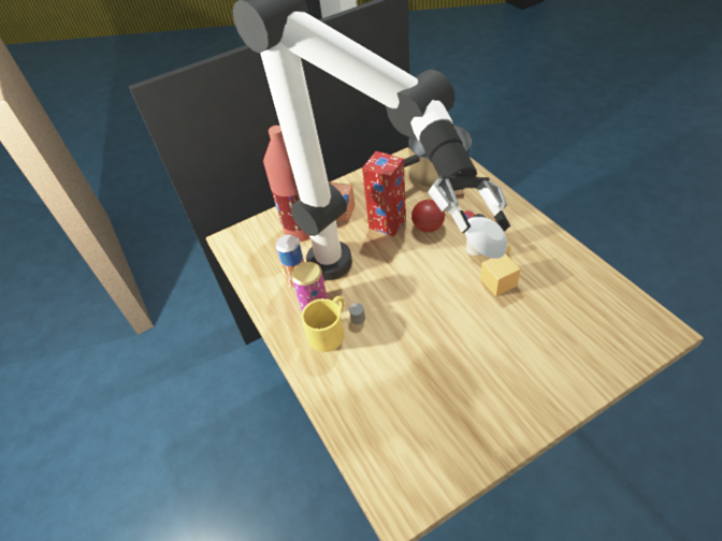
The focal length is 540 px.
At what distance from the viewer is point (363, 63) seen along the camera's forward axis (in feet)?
2.960

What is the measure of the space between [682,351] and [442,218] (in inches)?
23.06

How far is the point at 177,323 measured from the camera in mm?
2176

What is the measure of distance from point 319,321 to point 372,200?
328 millimetres

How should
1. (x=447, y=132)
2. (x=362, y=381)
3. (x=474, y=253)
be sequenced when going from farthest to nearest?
(x=474, y=253) > (x=362, y=381) > (x=447, y=132)

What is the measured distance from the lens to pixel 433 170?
143.3cm

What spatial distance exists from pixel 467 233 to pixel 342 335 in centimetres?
43.6

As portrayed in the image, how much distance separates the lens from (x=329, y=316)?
1192 mm

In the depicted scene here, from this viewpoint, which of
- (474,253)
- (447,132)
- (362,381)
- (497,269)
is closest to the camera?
(447,132)

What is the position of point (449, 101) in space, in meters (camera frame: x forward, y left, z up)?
(0.954, -0.156, 0.299)

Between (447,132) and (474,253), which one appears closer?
(447,132)

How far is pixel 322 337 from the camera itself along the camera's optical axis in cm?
112.0

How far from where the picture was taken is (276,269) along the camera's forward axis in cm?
133.3

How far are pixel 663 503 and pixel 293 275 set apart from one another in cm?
129.2

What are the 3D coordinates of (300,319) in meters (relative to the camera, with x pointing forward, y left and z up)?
(1.225, 0.138, -0.111)

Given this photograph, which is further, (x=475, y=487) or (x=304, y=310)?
(x=304, y=310)

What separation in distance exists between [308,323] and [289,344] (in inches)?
2.48

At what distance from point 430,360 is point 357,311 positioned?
0.189m

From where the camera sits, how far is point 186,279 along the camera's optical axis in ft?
7.650

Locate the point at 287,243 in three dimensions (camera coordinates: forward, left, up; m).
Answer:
(1.200, 0.164, 0.061)

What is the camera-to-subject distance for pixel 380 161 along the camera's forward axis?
4.135ft

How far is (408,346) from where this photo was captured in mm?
1152
